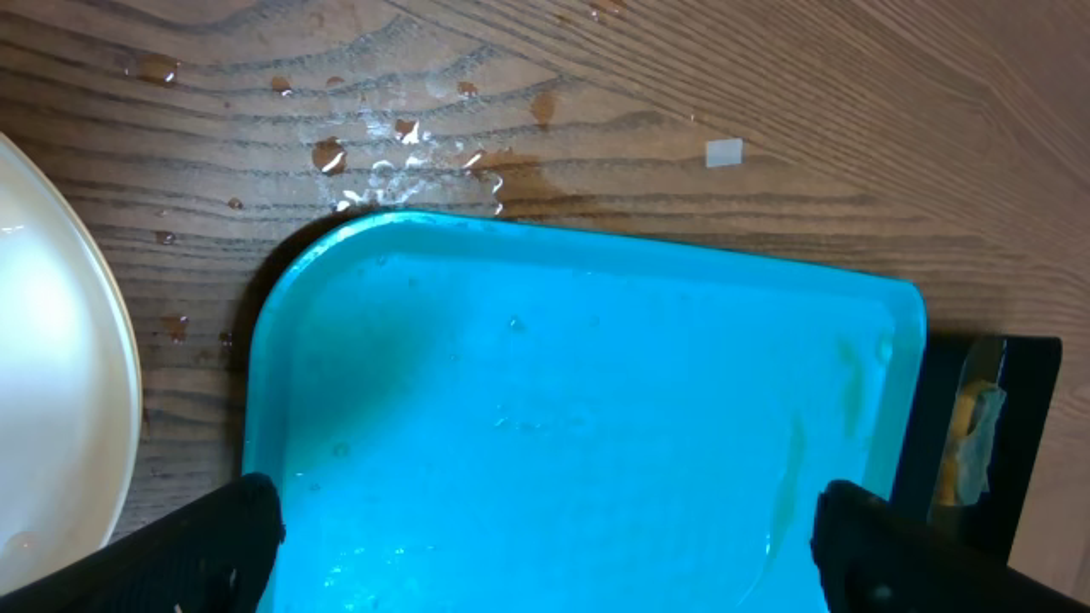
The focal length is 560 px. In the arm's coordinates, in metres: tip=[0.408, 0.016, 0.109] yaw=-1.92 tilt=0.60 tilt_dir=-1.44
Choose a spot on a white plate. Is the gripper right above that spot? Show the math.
White plate: at (70, 366)
Where the gripper would land: (371, 347)
Gap right in the picture ≈ -0.079 m
Gap up in the picture ≈ 0.007 m, ignoring height (the point only appears below the landing spot because of the viewpoint)
Picture right, in the arm's axes = (cos(yaw), sin(yaw)) = (cos(-1.92), sin(-1.92)) = (-0.342, -0.940)
Picture up, in the arm's axes = (-sin(yaw), cos(yaw)) = (0.940, -0.342)
Move = gap right * picture right + gap up * picture up = -0.079 * (-0.342, -0.940) + 0.007 * (0.940, -0.342) = (0.034, 0.072) m
Goal = tip + move = (0.408, 0.016) + (0.034, 0.072) = (0.442, 0.088) m
Length of the move = sqrt(0.034^2 + 0.072^2) = 0.080 m
Lined up (within 0.02 m)? 0.080 >= 0.02, so no
